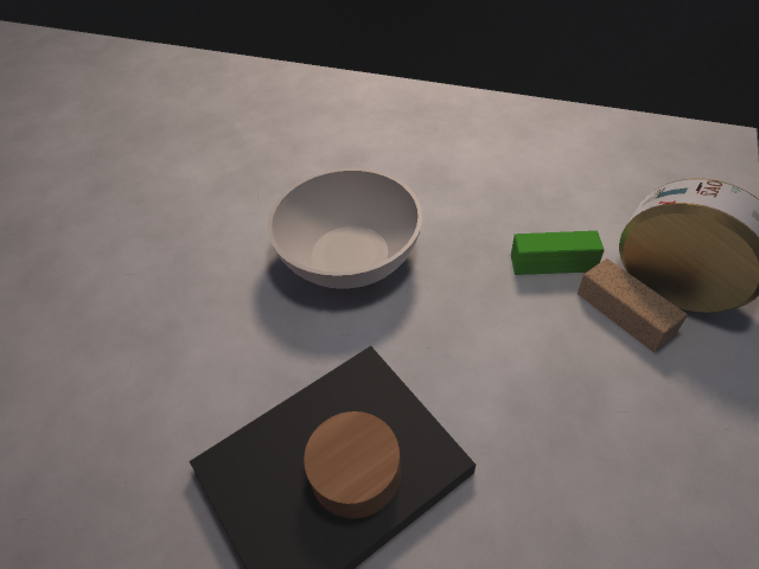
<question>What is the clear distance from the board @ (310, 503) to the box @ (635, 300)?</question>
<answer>~141 millimetres.</answer>
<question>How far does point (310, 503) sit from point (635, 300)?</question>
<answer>~233 millimetres.</answer>
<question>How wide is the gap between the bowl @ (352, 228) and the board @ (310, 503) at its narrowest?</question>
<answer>~43 millimetres.</answer>
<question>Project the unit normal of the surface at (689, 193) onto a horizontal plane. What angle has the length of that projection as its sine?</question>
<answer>~23°.</answer>
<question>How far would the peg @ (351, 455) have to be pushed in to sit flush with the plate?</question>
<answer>~22 millimetres.</answer>
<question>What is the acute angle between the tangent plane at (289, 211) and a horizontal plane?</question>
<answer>~70°.</answer>
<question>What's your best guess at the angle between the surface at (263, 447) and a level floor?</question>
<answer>~0°.</answer>
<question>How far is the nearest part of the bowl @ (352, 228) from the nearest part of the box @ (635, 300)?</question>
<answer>~112 millimetres.</answer>
